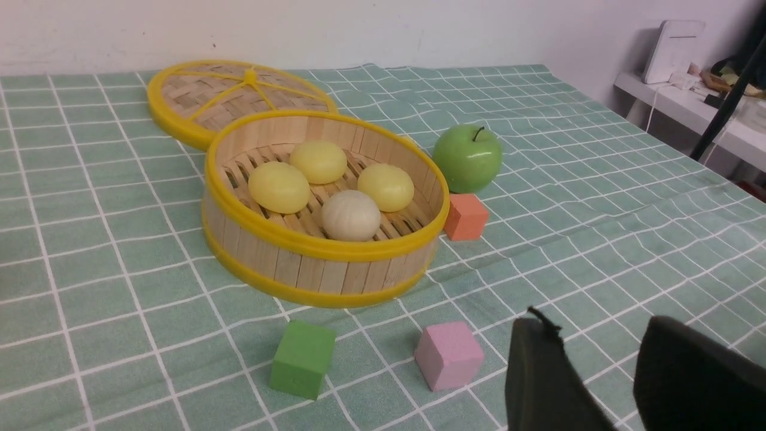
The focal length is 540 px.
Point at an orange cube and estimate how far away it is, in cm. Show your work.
Location: (469, 214)
Endpoints: (466, 194), (466, 239)
Size in pixels = 239 − 194 = 45 px
Physical size ≈ 4.7 cm
Depth = focal length × physical size / size in pixels = 540 × 4.7 / 45 = 56.4 cm
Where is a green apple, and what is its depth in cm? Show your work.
Location: (467, 157)
Endpoints: (453, 126), (485, 186)
Size in pixels = √((485 − 453)² + (186 − 126)²) = 68 px
Physical size ≈ 8.0 cm
Depth = focal length × physical size / size in pixels = 540 × 8.0 / 68 = 63.5 cm
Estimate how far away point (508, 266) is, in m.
0.54
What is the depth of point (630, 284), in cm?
57.5
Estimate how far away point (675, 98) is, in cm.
118.4
